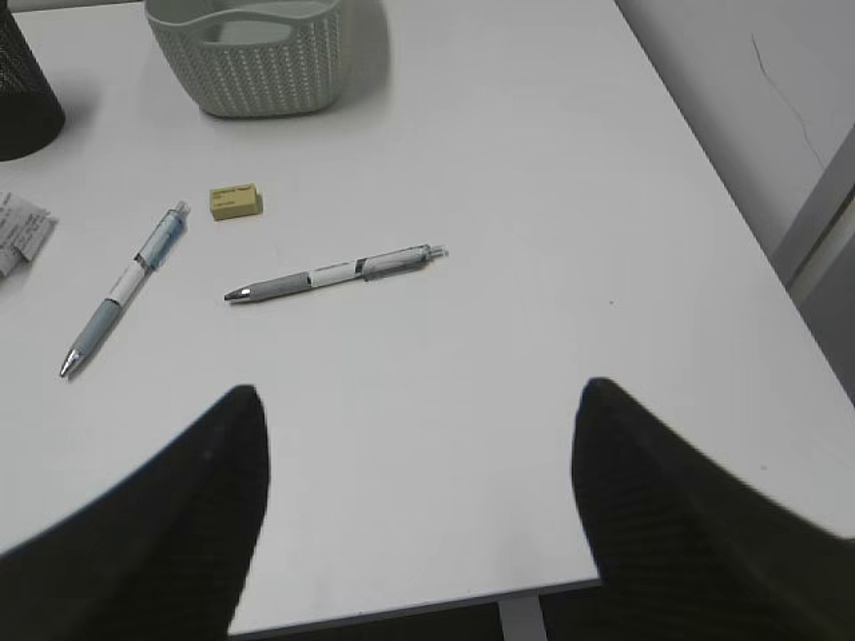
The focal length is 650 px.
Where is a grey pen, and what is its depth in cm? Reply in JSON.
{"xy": [408, 259], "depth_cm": 43.2}
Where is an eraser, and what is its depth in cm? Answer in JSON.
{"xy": [235, 200], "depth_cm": 46.2}
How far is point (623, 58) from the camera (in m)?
0.575
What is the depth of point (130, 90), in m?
0.558
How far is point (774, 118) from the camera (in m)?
0.470
